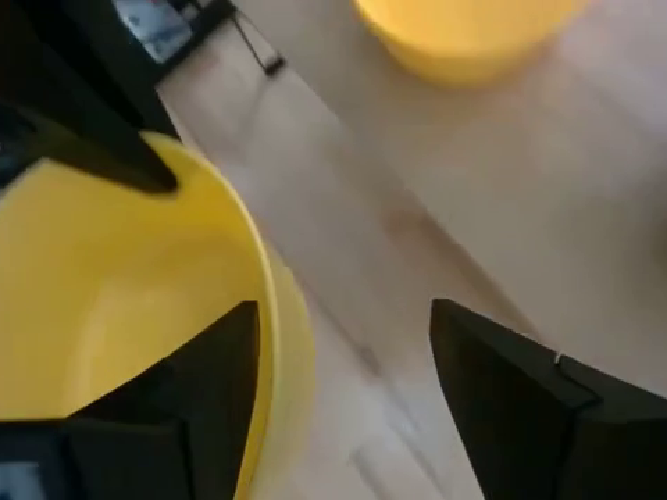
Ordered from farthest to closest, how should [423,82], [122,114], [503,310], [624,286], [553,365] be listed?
[503,310]
[423,82]
[624,286]
[122,114]
[553,365]

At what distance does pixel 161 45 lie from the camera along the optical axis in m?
0.466

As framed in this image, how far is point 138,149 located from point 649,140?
0.229 m

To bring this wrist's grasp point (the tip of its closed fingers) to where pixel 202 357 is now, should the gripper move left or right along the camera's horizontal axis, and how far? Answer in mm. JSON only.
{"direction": "left", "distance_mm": 27}

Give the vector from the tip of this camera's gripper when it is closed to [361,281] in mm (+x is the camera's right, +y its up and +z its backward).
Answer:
(18, -8, -284)

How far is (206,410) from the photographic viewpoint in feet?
0.211

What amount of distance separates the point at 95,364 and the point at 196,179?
8.6 centimetres

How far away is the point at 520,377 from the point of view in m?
0.071

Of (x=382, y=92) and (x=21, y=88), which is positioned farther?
(x=382, y=92)

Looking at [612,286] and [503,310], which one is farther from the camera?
[503,310]

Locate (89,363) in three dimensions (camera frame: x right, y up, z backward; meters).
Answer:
(-0.094, -0.043, -0.168)

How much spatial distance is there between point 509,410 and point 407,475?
323mm

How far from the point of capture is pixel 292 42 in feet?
0.917

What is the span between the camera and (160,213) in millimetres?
159

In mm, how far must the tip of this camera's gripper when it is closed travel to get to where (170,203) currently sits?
86

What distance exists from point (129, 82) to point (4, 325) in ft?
0.310

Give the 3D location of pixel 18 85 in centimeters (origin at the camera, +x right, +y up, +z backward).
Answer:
(-7.8, 4.1, -10.7)

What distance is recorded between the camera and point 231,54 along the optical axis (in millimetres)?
468

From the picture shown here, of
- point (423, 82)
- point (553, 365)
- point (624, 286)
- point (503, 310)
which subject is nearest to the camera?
point (553, 365)

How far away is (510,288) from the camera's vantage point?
22.5 centimetres

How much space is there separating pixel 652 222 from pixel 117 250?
23.6 centimetres

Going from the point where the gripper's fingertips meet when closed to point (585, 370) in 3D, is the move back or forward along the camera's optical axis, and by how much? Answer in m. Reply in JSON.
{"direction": "back", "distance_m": 0.037}

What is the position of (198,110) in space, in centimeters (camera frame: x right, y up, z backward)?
(-14.3, 14.7, -46.8)

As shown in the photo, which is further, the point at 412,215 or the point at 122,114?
the point at 412,215

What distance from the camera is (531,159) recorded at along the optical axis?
23.3 centimetres

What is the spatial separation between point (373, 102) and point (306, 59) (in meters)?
0.053

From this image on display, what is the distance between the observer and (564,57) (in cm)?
23.7
